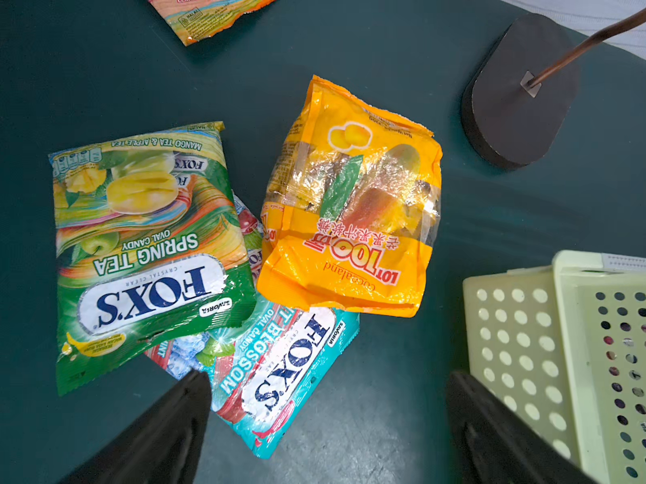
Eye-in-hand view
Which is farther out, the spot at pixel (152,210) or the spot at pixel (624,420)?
the spot at pixel (624,420)
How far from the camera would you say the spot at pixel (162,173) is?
21.0 centimetres
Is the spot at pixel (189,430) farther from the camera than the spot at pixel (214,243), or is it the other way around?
the spot at pixel (214,243)
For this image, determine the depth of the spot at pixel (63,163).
20.6 centimetres
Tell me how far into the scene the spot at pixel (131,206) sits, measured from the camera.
20.5 centimetres
